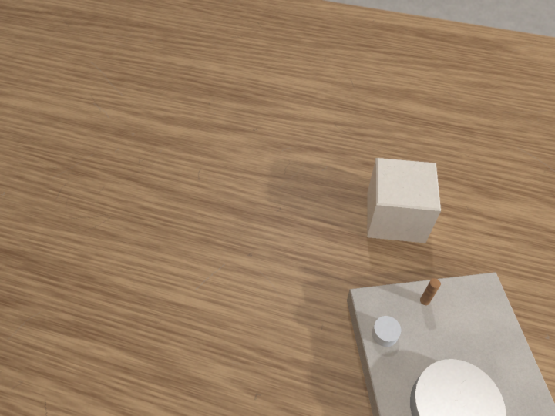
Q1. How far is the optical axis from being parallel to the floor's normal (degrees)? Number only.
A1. 36

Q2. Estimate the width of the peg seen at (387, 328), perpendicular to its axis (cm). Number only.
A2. 1.3

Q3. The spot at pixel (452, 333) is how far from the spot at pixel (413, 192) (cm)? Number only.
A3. 7.8

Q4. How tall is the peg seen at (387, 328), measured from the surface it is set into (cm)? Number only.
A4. 0.7

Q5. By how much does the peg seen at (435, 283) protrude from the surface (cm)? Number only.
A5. 2.0

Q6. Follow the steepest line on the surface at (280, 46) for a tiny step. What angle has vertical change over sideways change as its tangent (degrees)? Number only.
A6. 0

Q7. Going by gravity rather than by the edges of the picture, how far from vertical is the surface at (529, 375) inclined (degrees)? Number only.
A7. 90

